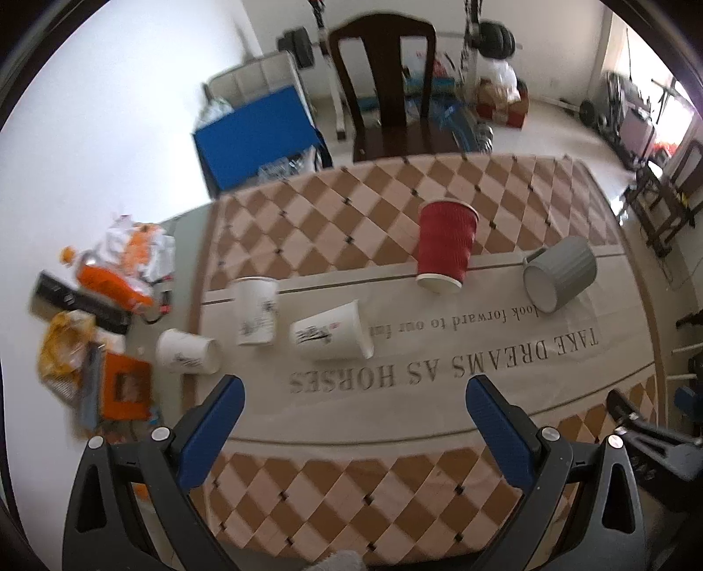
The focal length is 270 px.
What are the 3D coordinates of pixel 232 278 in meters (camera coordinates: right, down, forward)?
(-0.211, -0.033, 0.442)

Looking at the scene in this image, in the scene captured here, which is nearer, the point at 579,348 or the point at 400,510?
the point at 400,510

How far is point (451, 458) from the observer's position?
291mm

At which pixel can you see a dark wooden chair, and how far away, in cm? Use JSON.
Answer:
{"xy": [387, 88], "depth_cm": 84.8}

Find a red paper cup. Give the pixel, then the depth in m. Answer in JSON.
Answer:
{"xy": [444, 245], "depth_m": 0.330}

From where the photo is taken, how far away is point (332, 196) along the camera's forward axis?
469 millimetres

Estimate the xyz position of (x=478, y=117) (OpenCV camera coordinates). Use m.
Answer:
(0.949, -1.356, 1.545)

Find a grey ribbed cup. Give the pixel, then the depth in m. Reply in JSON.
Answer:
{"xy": [560, 272], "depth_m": 0.274}

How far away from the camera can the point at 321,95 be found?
1.765 meters

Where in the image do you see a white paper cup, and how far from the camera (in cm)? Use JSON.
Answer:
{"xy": [257, 311], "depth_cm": 34.7}

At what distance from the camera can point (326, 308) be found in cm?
39.3

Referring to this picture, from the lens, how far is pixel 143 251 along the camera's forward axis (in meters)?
0.474

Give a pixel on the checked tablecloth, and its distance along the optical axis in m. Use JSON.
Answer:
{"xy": [351, 496], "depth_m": 0.290}

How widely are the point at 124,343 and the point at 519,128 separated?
247.1cm

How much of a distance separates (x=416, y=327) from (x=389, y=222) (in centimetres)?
18.1

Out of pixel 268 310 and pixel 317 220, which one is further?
pixel 317 220

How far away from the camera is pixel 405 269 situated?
1.301 feet

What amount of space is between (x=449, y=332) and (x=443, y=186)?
10.55 inches

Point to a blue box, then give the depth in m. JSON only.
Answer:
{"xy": [259, 131], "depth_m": 0.855}

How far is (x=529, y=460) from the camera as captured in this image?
0.060 meters

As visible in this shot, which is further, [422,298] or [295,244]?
[295,244]

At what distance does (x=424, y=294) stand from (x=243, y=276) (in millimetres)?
299

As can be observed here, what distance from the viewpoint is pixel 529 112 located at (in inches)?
60.99
